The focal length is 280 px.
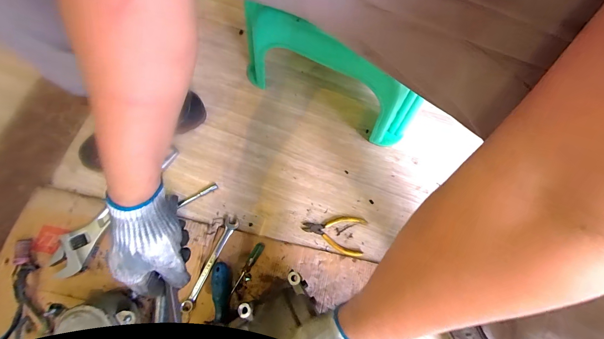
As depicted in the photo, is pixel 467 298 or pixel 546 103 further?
pixel 467 298

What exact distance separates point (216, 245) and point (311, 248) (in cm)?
17.1

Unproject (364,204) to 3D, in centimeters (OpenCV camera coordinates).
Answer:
(12.1, 6.7, 53.7)

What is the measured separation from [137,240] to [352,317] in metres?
0.23

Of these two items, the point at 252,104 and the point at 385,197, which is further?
the point at 252,104

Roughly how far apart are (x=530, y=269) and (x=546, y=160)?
6.0cm

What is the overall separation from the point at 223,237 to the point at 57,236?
0.29 meters

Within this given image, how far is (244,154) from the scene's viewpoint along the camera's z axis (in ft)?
1.85

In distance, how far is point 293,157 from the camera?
1.842 feet

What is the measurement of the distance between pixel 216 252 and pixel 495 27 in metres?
0.49

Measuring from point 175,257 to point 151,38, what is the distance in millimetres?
224

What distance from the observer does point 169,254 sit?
1.009 feet

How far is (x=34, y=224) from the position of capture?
0.50 metres

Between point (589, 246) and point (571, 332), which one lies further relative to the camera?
point (571, 332)

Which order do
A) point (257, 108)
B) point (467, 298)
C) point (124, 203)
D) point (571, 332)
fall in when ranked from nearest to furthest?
point (467, 298), point (571, 332), point (124, 203), point (257, 108)

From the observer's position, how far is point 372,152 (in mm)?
568

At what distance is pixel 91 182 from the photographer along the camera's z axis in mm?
546

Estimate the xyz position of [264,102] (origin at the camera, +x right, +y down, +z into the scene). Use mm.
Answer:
(-83, -147, 609)

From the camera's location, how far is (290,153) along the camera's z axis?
56.4cm

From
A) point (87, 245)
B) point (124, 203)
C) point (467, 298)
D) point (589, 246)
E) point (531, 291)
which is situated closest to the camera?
point (589, 246)

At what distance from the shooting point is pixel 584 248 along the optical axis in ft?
0.44

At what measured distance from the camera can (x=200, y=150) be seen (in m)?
0.56

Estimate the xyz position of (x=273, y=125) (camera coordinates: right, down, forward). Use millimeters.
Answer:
(-60, -93, 588)
